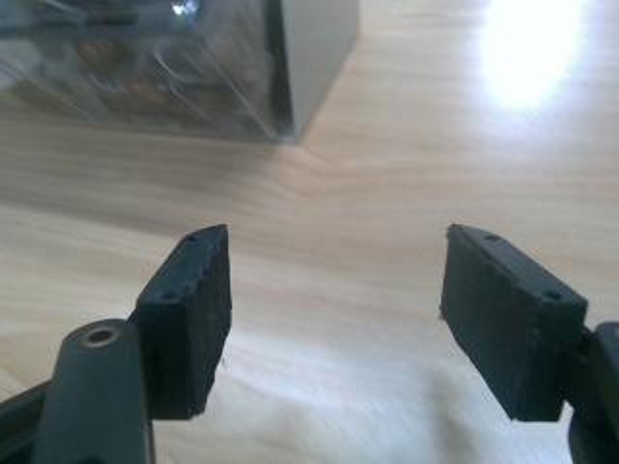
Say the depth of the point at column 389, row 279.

Somewhere near 15.2 centimeters.

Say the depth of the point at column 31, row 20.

Somewhere near 18.1 centimeters.

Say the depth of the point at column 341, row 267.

Somewhere near 15.8 centimeters.

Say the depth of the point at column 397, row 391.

Somewhere near 12.5 centimeters.

